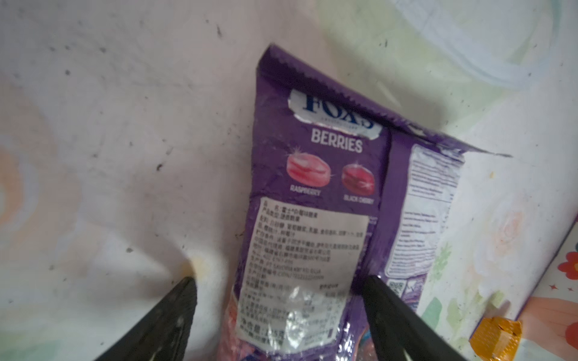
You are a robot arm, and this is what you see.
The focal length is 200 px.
Operator: how far away is the surface at (388,142) from the camera in this shot
Roughly is fine. Use a full sentence.
Robot: Looking through the camera, the surface at (388,142) is about 0.09 m away.
Operator: Please report the distance between the lens and the surface at (508,21). Roughly is fine. Use a full sentence.
Robot: Along the camera's viewing axis, the surface at (508,21) is 0.14 m out.
Operator: Need to know if the surface at (416,189) is further from the camera than the surface at (94,41).
Robot: yes
